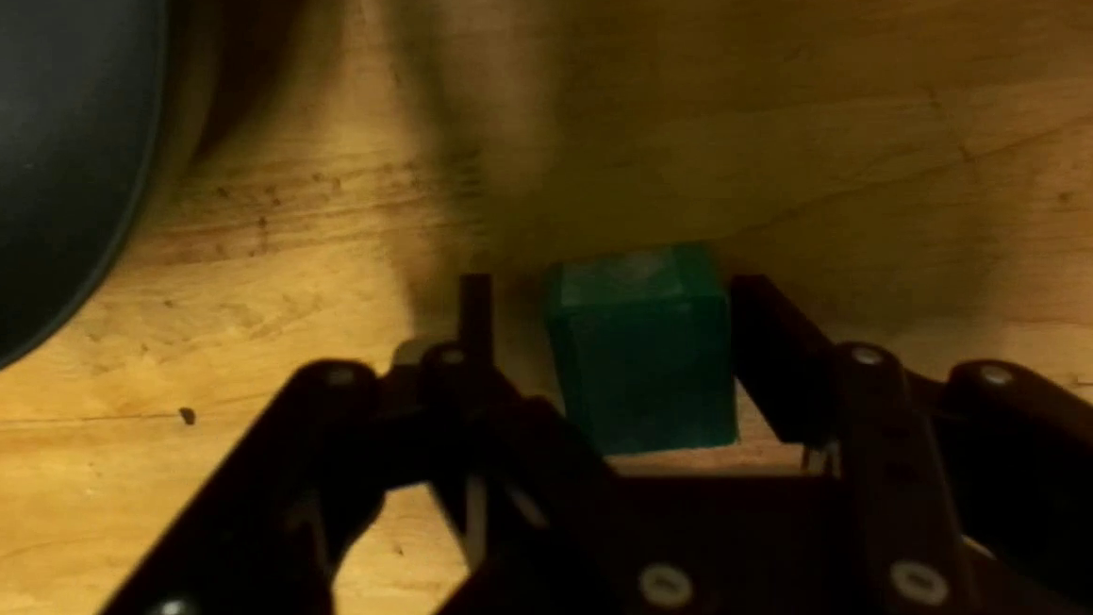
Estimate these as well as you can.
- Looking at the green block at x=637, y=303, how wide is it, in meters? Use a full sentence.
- To fit around the green block at x=637, y=303, the fingers should spread 0.037 meters.
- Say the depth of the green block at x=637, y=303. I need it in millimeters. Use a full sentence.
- The camera is separated from the green block at x=637, y=303 by 146 millimeters.
